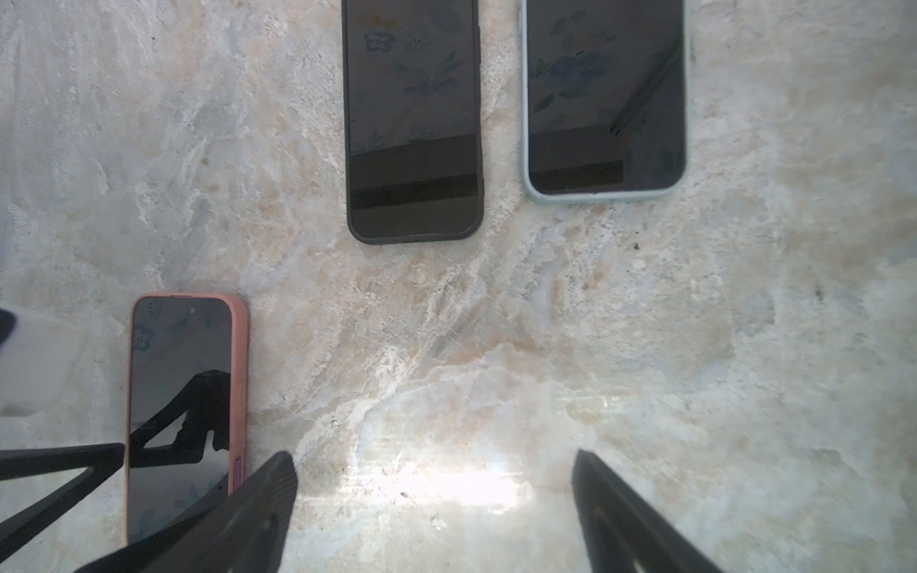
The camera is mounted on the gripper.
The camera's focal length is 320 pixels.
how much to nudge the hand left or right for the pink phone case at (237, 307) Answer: Left 11.3 cm.
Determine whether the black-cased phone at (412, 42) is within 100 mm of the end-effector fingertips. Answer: Nope.
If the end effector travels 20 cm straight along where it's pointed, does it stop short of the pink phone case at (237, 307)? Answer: Nope.
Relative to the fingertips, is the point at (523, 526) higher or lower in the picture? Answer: Lower.
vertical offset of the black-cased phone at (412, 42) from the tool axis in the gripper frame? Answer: Up 11.9 cm.
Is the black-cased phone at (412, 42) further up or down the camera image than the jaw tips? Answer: Up.
